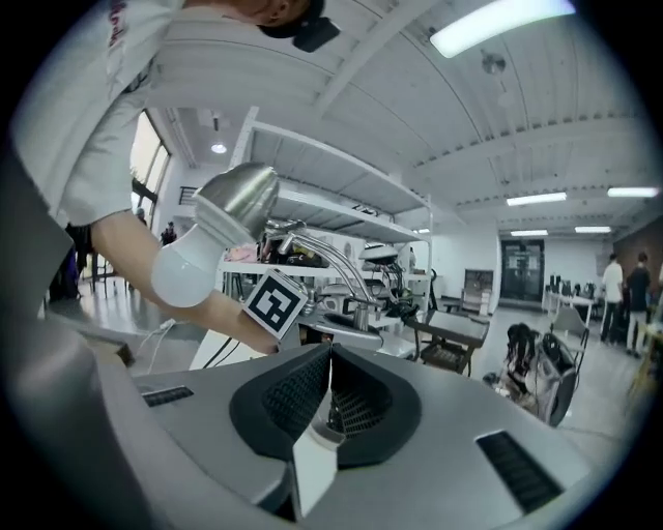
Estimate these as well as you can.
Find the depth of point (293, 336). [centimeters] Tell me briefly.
Around 18.2 centimeters.

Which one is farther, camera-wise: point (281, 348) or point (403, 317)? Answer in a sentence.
Point (403, 317) is deeper.

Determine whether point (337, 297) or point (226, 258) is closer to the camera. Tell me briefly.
Going with point (226, 258).

